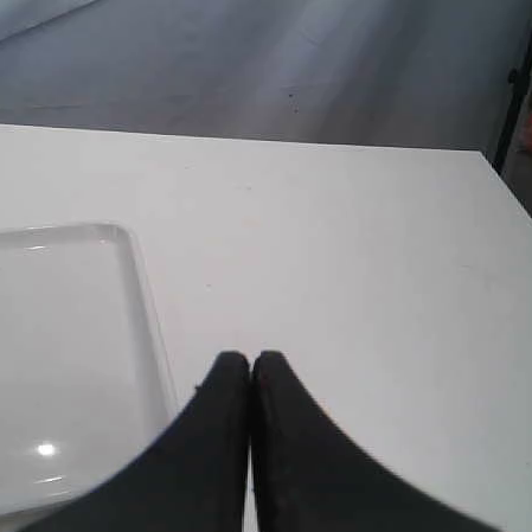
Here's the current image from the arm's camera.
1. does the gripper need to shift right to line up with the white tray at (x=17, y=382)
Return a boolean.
false
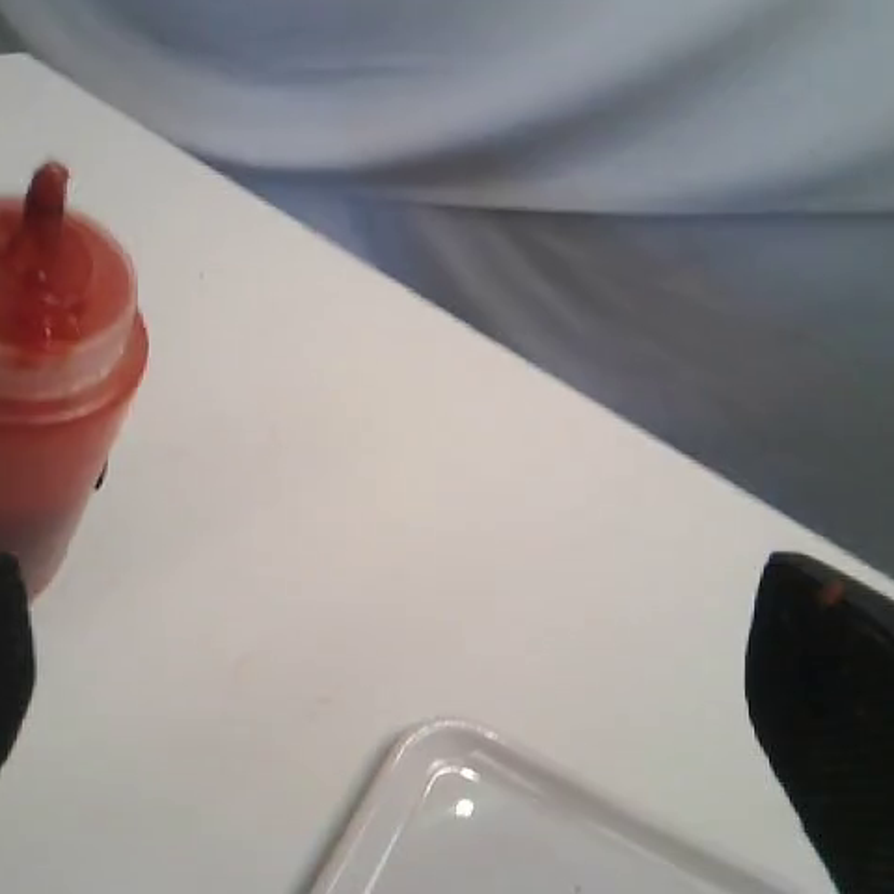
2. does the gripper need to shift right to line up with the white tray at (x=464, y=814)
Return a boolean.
true
